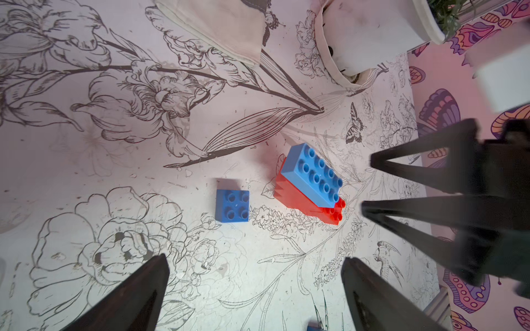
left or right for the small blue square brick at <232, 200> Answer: Left
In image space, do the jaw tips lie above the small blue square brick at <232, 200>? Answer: No
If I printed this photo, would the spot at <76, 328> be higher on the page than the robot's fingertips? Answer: No
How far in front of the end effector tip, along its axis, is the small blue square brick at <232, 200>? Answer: About 0.093 meters
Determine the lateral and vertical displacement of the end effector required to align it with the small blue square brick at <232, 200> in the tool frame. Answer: Left by 0.024 meters / down by 0.031 meters
